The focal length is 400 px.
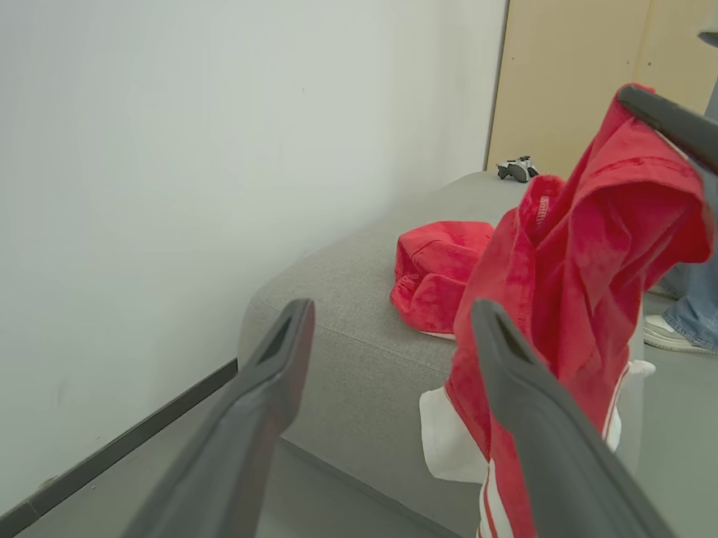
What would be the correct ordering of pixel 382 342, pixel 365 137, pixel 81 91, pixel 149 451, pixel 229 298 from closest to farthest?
pixel 382 342 → pixel 81 91 → pixel 149 451 → pixel 229 298 → pixel 365 137

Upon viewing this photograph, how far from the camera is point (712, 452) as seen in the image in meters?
0.74

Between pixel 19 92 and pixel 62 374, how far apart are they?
0.44 m

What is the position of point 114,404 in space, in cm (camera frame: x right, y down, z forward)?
(-46.6, 26.0, 77.9)

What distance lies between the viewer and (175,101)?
0.74m

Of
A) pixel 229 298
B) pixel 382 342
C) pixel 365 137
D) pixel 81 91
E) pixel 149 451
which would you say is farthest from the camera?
pixel 365 137

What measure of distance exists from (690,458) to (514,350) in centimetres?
100.1

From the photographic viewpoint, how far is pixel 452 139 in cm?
172.6

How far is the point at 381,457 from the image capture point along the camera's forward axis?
0.55 m

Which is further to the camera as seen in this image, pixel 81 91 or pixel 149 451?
pixel 149 451

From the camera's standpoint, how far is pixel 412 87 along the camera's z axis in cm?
135.5

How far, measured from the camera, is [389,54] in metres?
1.20

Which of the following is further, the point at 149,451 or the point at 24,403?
the point at 149,451

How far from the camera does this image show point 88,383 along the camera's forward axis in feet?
2.39

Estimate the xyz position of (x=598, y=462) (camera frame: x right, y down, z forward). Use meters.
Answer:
(0.040, 0.032, 0.060)

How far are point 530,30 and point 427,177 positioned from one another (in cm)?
74.4

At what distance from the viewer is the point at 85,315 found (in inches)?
27.66

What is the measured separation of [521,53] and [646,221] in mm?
1776

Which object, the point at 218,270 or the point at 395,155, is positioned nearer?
the point at 218,270

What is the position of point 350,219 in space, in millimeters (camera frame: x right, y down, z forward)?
(-25, -156, 1264)

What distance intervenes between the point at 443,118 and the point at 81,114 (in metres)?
1.29

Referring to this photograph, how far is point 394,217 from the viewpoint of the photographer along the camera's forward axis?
0.90 meters

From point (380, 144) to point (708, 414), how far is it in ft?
3.85
